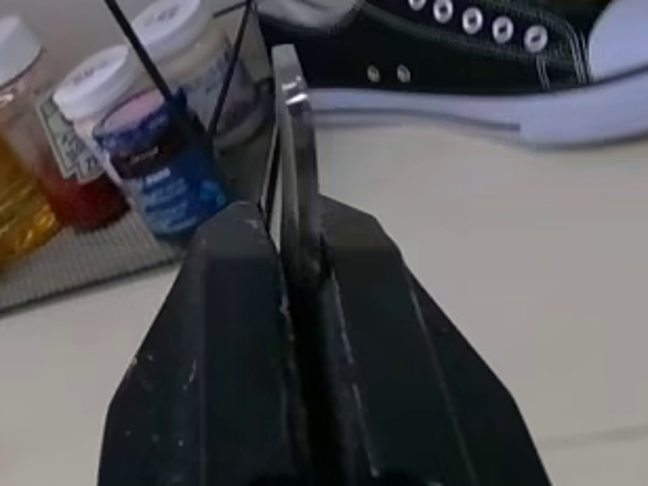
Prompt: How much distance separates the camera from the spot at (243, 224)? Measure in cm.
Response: 8.4 centimeters.

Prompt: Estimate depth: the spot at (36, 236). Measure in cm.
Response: 55.9 centimeters.

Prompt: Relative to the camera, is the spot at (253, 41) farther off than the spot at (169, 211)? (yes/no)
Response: Yes.

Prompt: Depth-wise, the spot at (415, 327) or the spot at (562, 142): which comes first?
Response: The spot at (415, 327).

